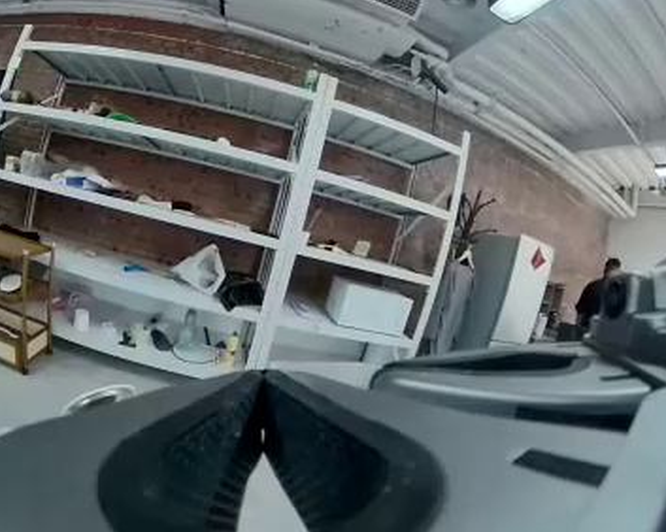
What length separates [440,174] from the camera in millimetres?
2499

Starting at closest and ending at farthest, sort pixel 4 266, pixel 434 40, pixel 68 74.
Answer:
pixel 4 266, pixel 68 74, pixel 434 40

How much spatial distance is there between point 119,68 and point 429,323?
2.775 m

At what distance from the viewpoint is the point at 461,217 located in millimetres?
2141

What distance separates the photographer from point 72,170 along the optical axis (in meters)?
1.241

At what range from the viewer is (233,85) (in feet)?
4.489

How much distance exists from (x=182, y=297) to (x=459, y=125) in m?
2.707

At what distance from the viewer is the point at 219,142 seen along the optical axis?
50.00 inches

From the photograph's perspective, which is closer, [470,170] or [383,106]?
[383,106]

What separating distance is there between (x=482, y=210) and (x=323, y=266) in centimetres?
166.1

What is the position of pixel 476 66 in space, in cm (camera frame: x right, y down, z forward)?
(134.9, -167.7, 213.7)

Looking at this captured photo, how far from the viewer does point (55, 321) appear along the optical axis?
118.9 centimetres

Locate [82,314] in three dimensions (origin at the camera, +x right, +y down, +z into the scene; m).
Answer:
(-1.442, 0.328, 1.262)

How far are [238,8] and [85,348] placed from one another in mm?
2567

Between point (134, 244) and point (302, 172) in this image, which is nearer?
point (302, 172)

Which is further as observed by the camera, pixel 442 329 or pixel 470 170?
pixel 470 170

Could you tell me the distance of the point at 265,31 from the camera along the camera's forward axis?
170.1 cm

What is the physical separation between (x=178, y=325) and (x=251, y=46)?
88.68 inches

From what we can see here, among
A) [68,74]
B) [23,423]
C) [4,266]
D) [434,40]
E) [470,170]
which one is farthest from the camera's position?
[470,170]

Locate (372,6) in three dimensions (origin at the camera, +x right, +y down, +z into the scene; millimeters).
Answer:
(344, -1608, 1420)

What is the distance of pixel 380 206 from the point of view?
2.225 metres

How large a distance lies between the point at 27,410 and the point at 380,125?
2364 mm

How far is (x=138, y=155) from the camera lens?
1.643 metres
